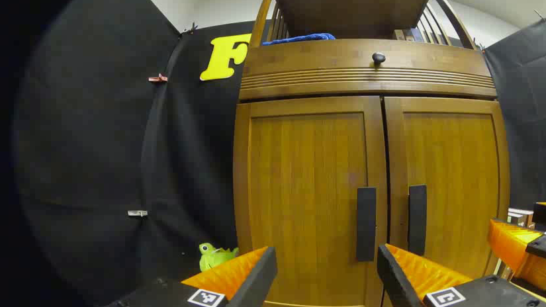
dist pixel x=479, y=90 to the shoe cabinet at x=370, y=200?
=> 36.5 centimetres
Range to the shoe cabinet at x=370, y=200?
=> 30.3 centimetres
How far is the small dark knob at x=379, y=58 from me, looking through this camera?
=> 33.6 centimetres
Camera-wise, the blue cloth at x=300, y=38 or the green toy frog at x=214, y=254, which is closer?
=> the blue cloth
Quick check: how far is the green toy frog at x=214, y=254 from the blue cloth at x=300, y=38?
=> 69.1 centimetres
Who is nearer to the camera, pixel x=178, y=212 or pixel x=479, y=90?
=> pixel x=479, y=90
